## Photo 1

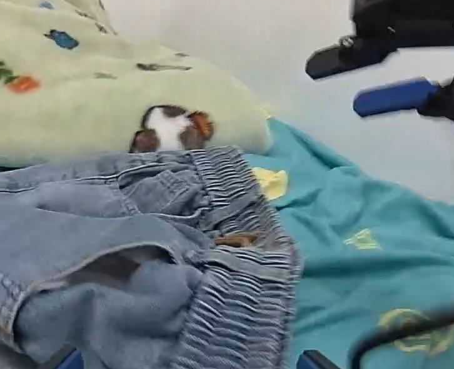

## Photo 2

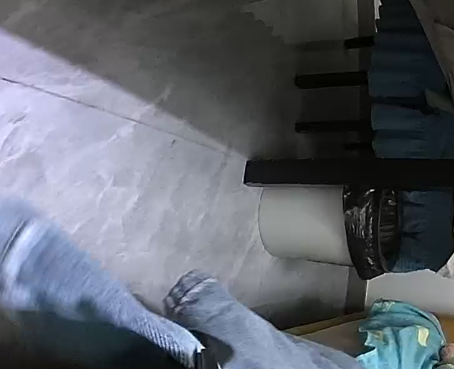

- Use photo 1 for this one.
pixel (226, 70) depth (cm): 103.2
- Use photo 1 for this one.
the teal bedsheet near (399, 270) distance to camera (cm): 43.6
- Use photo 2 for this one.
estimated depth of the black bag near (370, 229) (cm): 86.5
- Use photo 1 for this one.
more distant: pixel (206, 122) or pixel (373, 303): pixel (206, 122)
